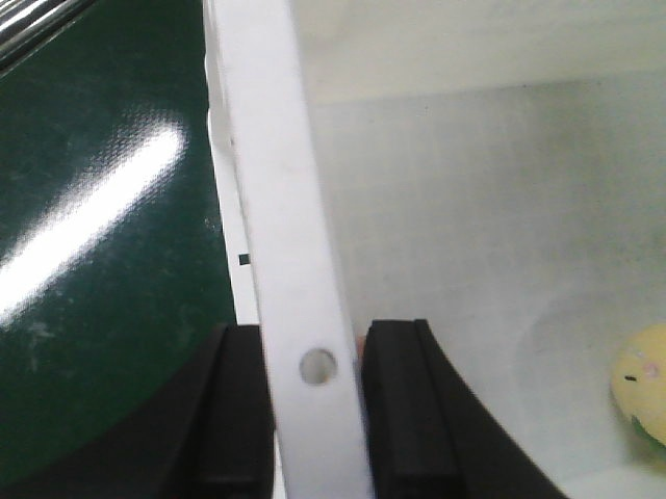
Is it the case that point (420,405) lies farther from the camera than point (467,66)?
1. Yes
2. No
2. No
Let me know the depth of point (418,94).
1. 34.6 centimeters
2. 70.3 centimeters
1. 34.6 centimeters
closest to cam between point (599,403) and point (94,195)?
1. point (599,403)
2. point (94,195)
1. point (599,403)
Does point (479,245) fall at a range of less than 70 centimeters from the camera?
1. No
2. Yes
2. Yes
